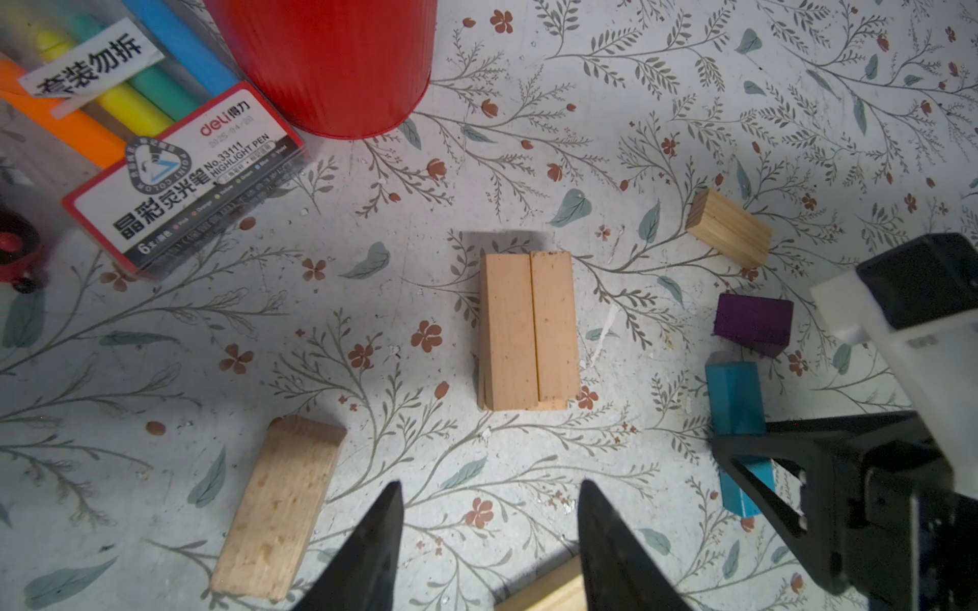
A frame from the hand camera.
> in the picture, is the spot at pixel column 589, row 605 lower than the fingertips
Yes.
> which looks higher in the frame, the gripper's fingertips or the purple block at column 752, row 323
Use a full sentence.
The purple block at column 752, row 323 is higher in the frame.
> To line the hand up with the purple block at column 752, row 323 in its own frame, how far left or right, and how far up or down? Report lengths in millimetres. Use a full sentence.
Aligning the claw with the purple block at column 752, row 323 in the gripper frame takes 182 millimetres right and 27 millimetres down.
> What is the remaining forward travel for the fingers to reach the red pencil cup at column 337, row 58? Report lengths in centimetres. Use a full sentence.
Looking down the gripper's axis, the fingertips are behind the red pencil cup at column 337, row 58 by 11.0 centimetres.
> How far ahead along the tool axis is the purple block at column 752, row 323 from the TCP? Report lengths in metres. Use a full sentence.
Projected onto the approach axis, the distance from the fingertips to the purple block at column 752, row 323 comes to 0.141 metres.
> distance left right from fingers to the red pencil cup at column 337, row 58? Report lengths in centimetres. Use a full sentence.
Measured left/right from the fingertips, the red pencil cup at column 337, row 58 sits 6.1 centimetres left.
